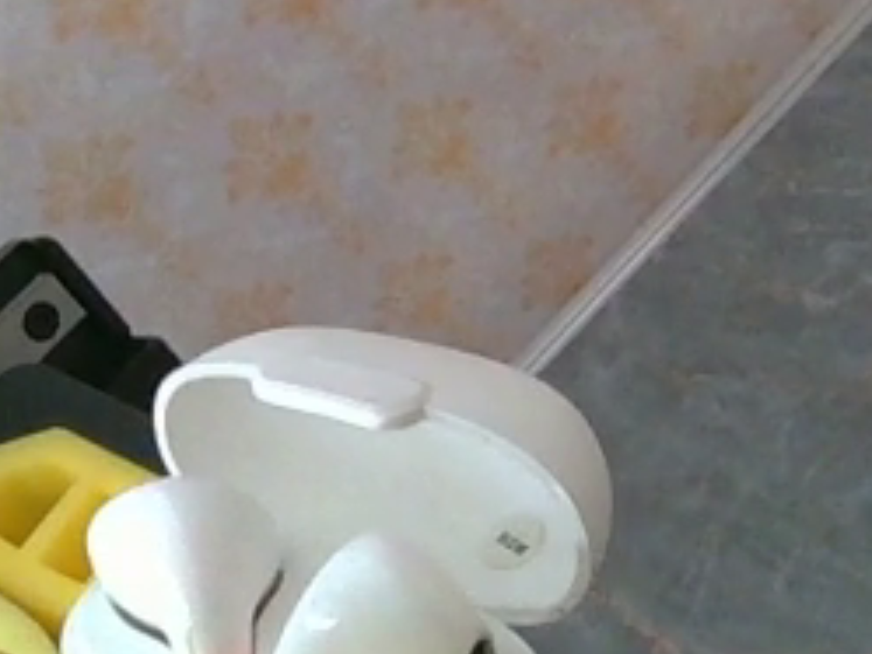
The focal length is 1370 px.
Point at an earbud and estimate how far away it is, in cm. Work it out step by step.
Pixel: (187, 561)
Edge pixels: (128, 490), (255, 635)
Span in pixels = √((255 - 128)² + (635 - 490)²) = 193 px
Real span ≈ 1.7 cm
Depth = focal length × real span / span in pixels = 1370 × 1.7 / 193 = 12.1 cm
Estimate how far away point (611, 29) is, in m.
0.782
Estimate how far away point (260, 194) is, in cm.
73.0
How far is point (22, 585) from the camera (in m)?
0.151
